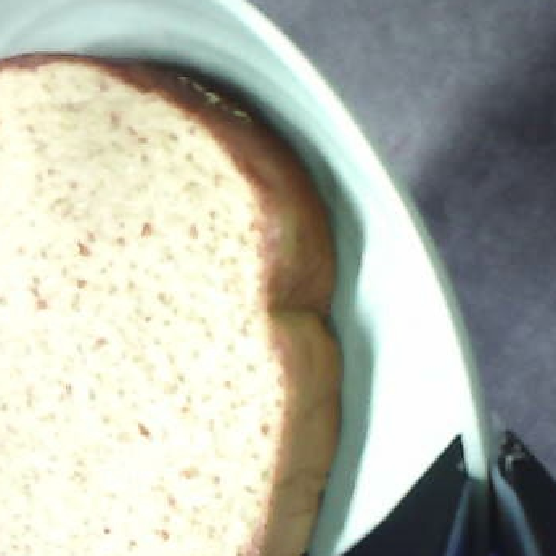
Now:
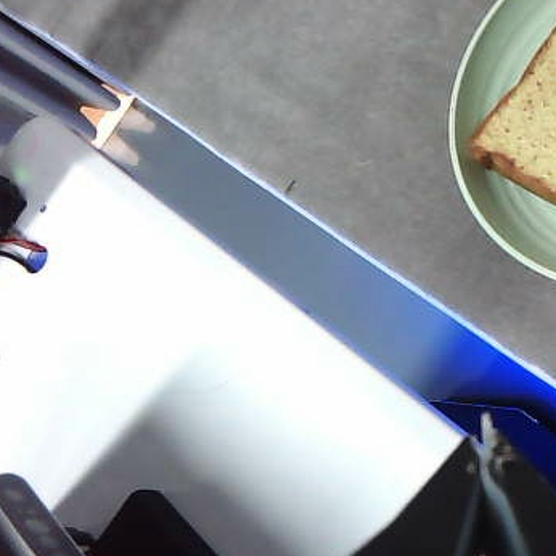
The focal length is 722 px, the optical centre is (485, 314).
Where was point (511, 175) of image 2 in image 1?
hidden
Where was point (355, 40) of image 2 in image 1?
hidden
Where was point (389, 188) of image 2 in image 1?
hidden
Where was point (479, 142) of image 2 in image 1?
hidden
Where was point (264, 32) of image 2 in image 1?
hidden
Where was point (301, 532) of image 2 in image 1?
out of view
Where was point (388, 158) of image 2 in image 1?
hidden
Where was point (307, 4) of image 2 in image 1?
hidden
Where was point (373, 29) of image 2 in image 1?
hidden
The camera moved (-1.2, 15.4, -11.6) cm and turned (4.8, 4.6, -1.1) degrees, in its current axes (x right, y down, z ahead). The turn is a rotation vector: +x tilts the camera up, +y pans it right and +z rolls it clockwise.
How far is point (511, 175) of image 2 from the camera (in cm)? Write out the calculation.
In image 1: hidden, so can't triangulate
Depth by eye ~ 35.4 cm
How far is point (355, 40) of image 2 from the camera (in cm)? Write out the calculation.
In image 1: hidden, so can't triangulate
Depth by eye ~ 43.5 cm
